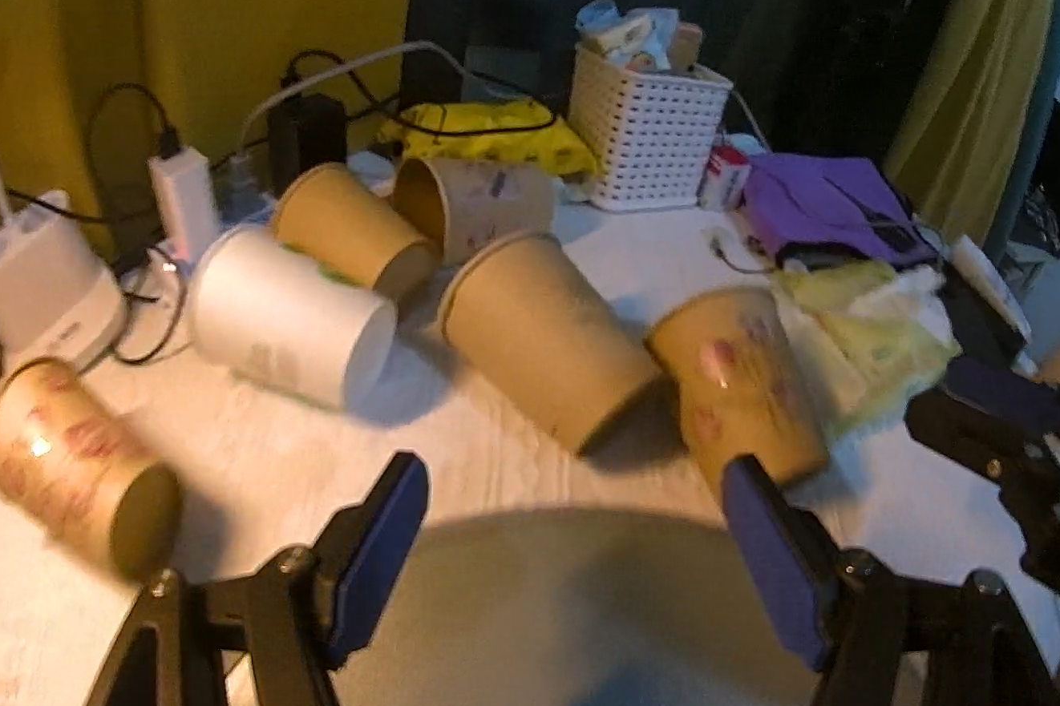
Which way along the image's horizontal axis does the tan paper cup at [523, 315] need to go to meet the white cup at [264, 312]? Reply with left or right. left
Is the tan paper cup at [523, 315] slimmer than 9 cm? Answer yes or no. yes
